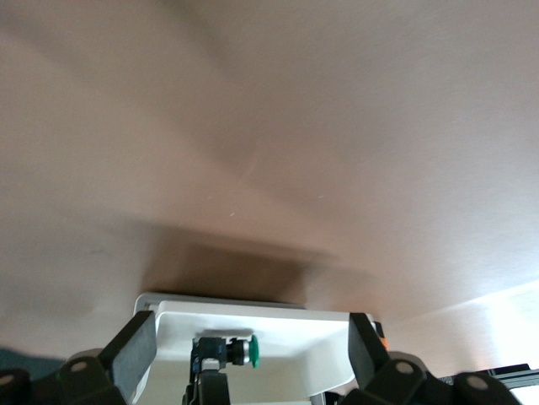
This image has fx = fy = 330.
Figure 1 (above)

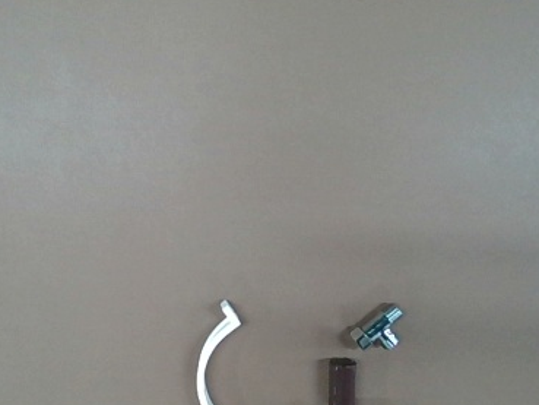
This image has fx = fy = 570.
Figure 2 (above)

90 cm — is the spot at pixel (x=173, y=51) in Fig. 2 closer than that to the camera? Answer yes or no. yes
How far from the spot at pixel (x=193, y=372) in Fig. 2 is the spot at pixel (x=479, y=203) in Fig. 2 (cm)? approx. 36.1 cm
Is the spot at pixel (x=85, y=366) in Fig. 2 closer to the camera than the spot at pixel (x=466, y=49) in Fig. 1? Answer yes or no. no
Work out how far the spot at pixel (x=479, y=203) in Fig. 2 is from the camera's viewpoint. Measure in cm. approx. 62.8 cm
